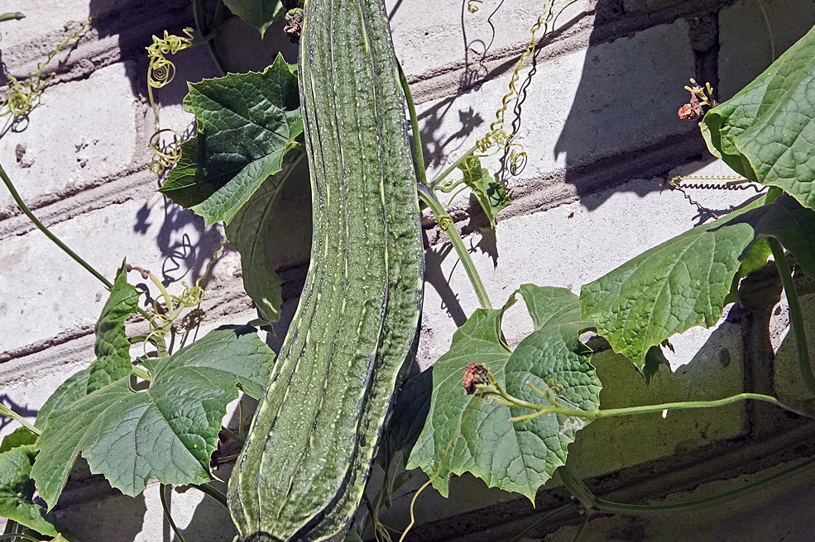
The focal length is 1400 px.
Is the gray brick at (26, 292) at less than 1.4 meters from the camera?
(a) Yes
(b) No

a

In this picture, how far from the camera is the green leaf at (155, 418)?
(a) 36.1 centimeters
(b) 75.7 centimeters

b

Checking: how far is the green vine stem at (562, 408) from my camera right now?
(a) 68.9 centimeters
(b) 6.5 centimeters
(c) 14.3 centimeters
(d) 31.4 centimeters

a

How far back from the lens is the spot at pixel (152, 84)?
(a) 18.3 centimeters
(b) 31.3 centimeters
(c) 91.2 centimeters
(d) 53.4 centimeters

c

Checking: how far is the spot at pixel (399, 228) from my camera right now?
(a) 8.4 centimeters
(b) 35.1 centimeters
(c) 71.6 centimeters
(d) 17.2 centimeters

c

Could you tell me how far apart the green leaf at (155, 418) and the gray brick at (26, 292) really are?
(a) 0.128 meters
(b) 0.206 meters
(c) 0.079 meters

b

